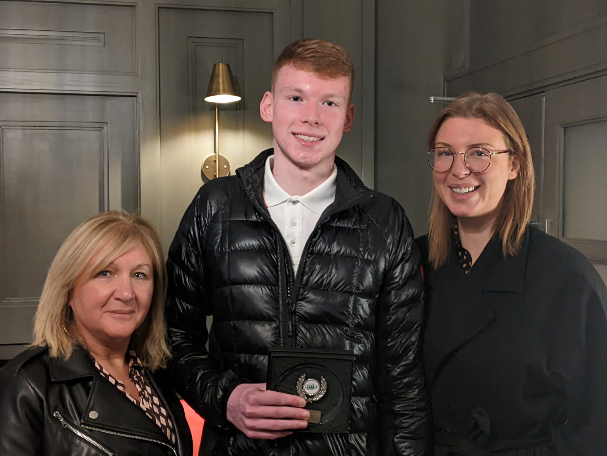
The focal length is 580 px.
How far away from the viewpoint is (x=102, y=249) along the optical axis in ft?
4.70

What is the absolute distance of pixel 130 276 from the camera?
1.47 meters

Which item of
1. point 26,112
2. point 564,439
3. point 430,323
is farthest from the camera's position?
point 26,112

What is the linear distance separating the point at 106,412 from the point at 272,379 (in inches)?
17.0

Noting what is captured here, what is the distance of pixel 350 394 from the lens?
1.27m

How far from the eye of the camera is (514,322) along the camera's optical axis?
4.33ft

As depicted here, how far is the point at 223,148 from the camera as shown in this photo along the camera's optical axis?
3245mm

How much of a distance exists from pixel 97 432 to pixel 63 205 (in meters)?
2.14

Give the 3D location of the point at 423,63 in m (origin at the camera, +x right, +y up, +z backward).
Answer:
(0.35, 0.48, -1.69)

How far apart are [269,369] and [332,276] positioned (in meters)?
0.30

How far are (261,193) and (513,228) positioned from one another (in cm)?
63

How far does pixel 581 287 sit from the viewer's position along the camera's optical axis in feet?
3.98

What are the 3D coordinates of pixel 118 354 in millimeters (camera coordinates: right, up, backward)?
(-491, -336, -1543)

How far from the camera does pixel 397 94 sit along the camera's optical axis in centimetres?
208

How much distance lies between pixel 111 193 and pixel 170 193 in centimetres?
34

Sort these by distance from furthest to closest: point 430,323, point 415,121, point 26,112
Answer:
point 26,112
point 415,121
point 430,323

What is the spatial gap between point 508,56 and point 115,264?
1072 millimetres

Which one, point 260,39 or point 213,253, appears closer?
point 213,253

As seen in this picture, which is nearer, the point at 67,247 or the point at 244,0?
the point at 67,247

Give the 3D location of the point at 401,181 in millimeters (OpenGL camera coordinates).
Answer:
(318, 150, -1887)

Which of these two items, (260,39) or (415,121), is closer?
(415,121)

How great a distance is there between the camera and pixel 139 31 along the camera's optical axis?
123 inches

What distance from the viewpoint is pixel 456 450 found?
4.75ft
